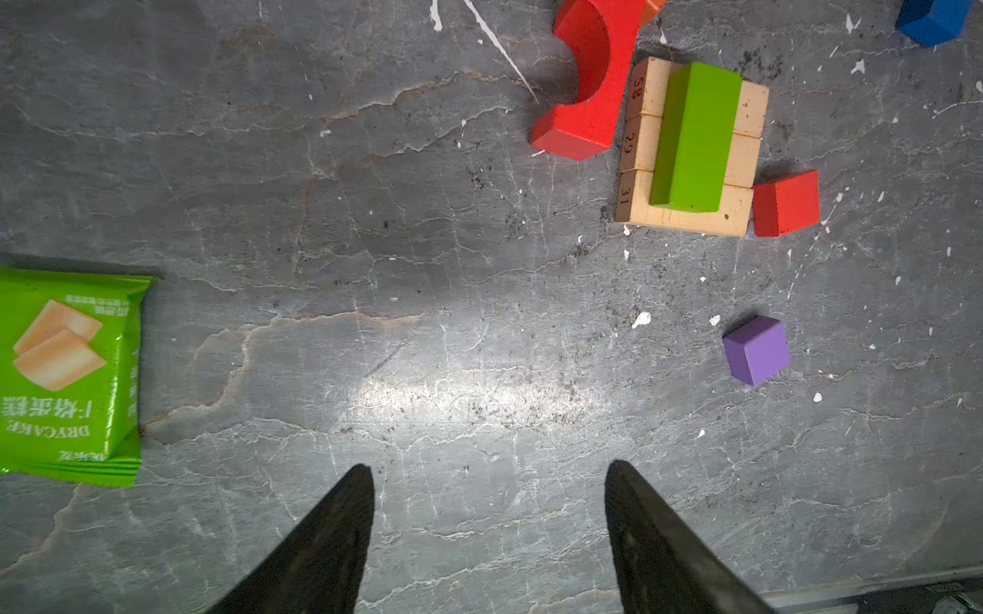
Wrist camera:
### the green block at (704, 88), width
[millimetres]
34 millimetres.

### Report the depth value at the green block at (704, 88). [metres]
0.16 metres.

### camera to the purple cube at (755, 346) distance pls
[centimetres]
21 centimetres.

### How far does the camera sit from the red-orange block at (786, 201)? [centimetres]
20 centimetres.

